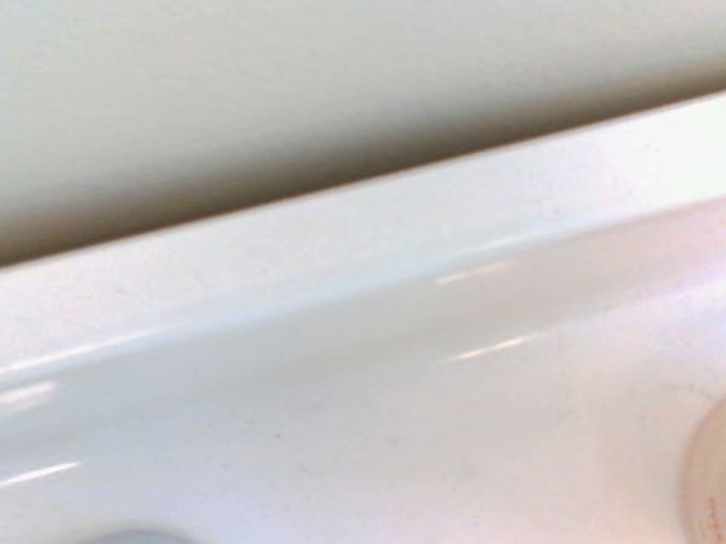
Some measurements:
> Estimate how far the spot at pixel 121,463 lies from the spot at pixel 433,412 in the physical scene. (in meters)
0.068
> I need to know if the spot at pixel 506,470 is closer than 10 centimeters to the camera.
No.
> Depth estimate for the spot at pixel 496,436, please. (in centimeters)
22.7
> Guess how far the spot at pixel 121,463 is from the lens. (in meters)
0.219
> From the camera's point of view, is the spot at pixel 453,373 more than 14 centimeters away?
Yes.
